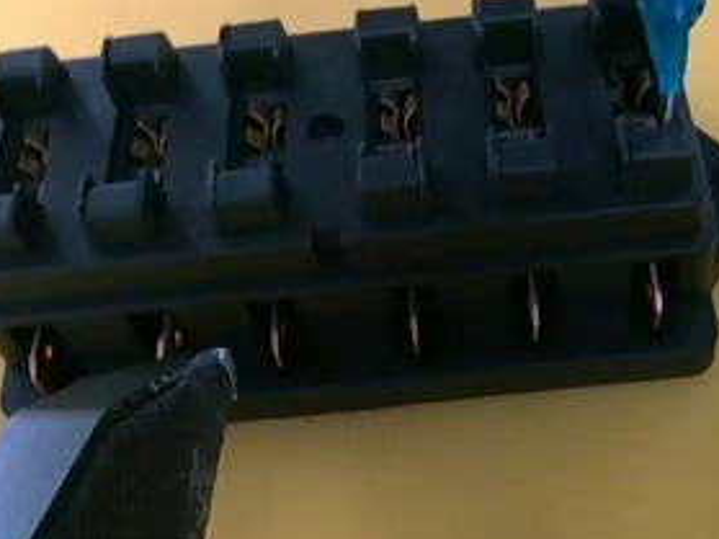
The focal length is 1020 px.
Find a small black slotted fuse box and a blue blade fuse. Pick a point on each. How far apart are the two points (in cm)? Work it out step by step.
Small black slotted fuse box: pixel (400, 207), depth: about 11.5 cm
Blue blade fuse: pixel (671, 6), depth: about 11.1 cm
Gap in the image plane: about 3.7 cm
Depth gap = 11.5 - 11.1 = 0.4 cm
Straight-line distance = sqrt(gap in the image plane^2 + depth gap^2) = sqrt(3.7^2 + 0.4^2) = 3.7 cm
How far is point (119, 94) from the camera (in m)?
0.129
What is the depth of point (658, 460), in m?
0.129
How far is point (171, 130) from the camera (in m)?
0.127
